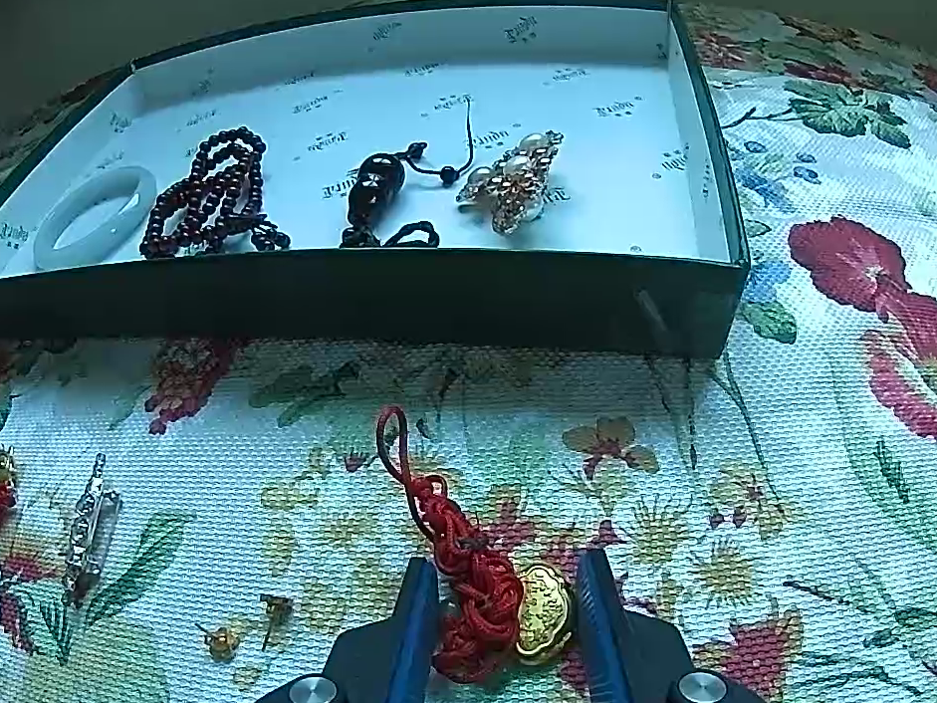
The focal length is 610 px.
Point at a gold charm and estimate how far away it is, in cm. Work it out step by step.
Position in the image: (548, 599)
Opposite edges: (543, 663), (547, 564)
Size in pixels = sqrt((547 - 543)^2 + (663 - 564)^2) = 99 px
True size ≈ 2.1 cm
Depth = focal length * true size / size in pixels = 610 * 2.1 / 99 = 12.9 cm
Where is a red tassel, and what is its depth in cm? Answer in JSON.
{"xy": [481, 630], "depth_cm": 11.8}
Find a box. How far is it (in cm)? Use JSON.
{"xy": [636, 258], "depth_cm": 13.1}
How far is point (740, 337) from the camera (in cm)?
16.4
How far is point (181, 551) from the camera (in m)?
0.139
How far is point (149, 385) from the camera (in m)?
0.171
